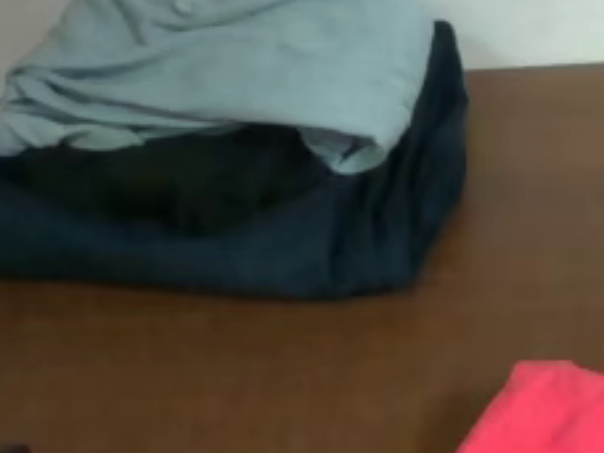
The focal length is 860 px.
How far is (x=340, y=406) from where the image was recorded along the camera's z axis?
1.146 feet

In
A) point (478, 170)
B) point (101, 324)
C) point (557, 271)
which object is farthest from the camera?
point (478, 170)

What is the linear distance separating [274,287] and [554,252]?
0.135m

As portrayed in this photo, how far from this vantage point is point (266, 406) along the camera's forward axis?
35.8 centimetres

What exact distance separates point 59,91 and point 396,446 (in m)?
0.249

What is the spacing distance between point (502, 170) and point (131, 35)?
215 millimetres

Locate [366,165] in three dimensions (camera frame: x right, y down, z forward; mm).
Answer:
(32, -29, 411)

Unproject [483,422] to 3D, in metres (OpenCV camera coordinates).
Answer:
(0.064, 0.069, 0.302)

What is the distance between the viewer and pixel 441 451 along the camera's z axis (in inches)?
12.58

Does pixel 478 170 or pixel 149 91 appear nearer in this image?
pixel 149 91

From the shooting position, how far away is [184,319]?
0.420 meters

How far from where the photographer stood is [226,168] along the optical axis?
42.2 cm

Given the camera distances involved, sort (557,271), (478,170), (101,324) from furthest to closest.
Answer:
1. (478,170)
2. (101,324)
3. (557,271)

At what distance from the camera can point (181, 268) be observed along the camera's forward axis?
42.1 centimetres

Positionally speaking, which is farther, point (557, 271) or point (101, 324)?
point (101, 324)

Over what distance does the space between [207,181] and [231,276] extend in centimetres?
4.7

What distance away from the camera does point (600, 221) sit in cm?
42.3

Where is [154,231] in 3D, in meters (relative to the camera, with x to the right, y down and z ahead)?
(-0.067, 0.002, 0.426)

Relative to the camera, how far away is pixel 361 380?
360 mm

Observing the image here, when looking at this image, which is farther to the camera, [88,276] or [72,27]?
[72,27]

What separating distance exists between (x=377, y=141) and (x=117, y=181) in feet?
0.420

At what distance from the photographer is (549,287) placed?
15.19 inches

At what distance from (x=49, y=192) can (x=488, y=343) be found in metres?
0.230
